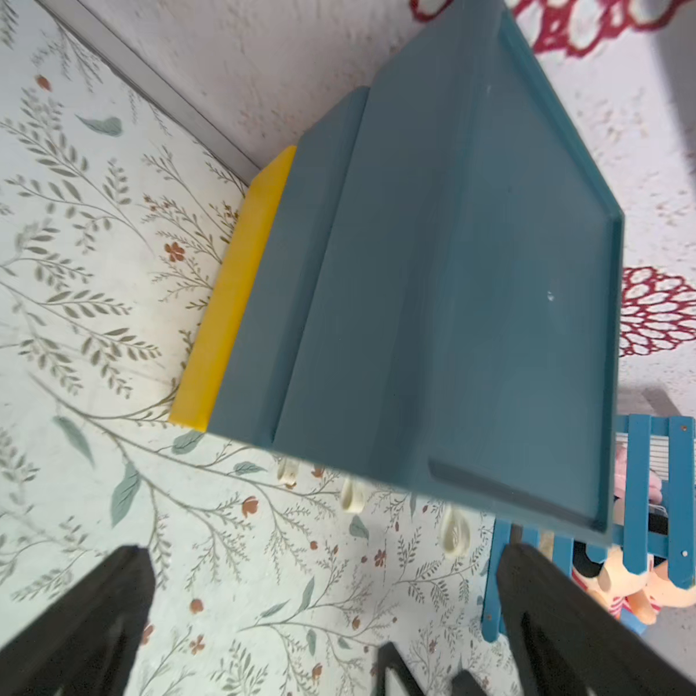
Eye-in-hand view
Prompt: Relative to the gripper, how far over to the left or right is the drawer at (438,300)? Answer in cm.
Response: right by 3.6 cm

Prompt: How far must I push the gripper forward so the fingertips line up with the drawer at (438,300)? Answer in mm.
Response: 67 mm

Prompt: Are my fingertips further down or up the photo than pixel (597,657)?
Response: up

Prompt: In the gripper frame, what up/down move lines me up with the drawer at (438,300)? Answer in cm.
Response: up by 3.9 cm

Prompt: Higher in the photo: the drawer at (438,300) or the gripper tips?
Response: the drawer at (438,300)

